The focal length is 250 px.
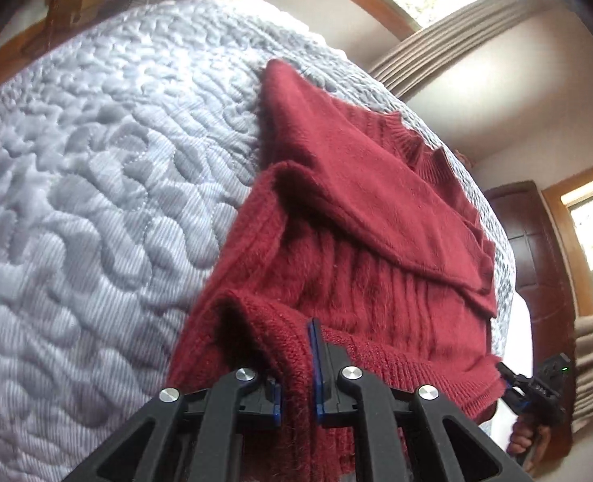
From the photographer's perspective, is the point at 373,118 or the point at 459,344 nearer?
the point at 459,344

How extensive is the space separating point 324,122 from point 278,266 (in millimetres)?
159

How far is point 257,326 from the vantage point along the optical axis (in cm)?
9.1

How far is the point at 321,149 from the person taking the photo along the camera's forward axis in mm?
169

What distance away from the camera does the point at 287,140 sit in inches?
6.05

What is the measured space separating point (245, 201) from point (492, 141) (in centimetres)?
234.2

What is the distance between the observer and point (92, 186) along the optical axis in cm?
8.0

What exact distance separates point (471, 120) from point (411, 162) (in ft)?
6.063

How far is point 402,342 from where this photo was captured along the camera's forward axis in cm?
18.2

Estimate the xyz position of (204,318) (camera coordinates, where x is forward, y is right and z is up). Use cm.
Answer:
(9.4, -3.8, -3.1)

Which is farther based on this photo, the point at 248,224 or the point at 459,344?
the point at 459,344

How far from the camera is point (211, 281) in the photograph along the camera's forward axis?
0.353 ft

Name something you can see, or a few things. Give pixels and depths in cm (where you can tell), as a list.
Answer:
- dark red knit sweater [377,213]: 20.5 cm
- dark wooden door [531,249]
- grey quilted bed [94,188]: 8.1 cm

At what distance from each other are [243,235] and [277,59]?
205 millimetres

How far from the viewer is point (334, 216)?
6.29 inches

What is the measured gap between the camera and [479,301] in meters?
0.301

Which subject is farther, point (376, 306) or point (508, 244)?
point (508, 244)

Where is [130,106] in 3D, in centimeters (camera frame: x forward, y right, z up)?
(10.5, -9.4, 8.0)
